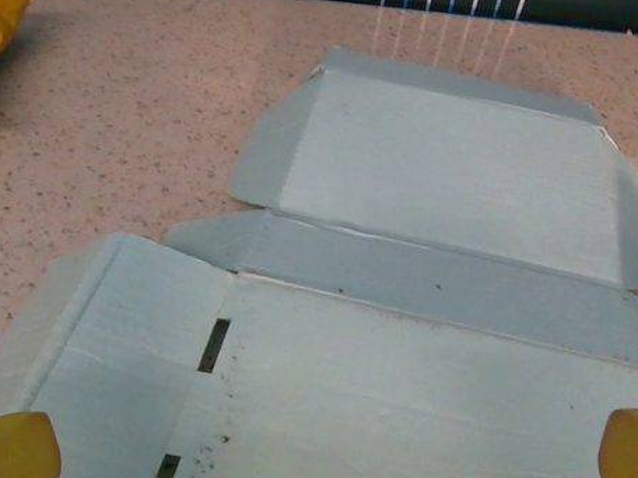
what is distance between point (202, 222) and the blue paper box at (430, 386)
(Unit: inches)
4.5 inches
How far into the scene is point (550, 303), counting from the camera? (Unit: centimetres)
19.9 centimetres
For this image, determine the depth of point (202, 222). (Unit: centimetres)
22.6 centimetres
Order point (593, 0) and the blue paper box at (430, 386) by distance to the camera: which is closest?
the blue paper box at (430, 386)
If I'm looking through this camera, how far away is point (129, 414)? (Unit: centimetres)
15.3 centimetres
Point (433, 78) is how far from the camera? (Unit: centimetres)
29.4 centimetres
